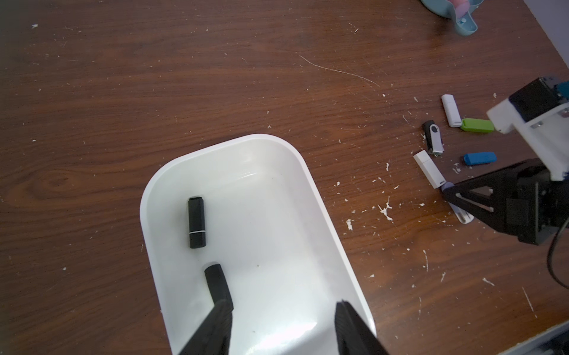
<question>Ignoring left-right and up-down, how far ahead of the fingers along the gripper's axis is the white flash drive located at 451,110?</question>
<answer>About 29.9cm</answer>
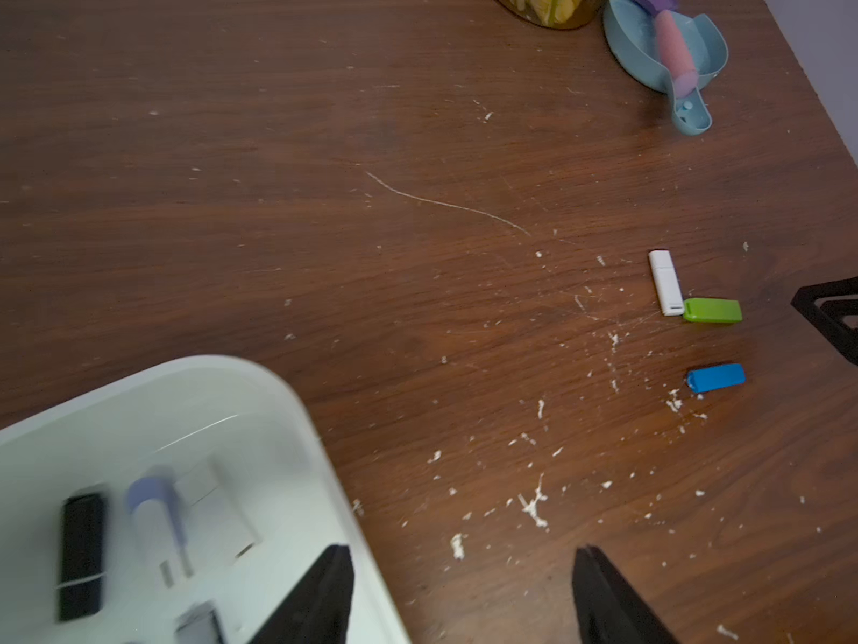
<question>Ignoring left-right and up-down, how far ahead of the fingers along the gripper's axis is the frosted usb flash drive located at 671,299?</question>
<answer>About 23.8cm</answer>
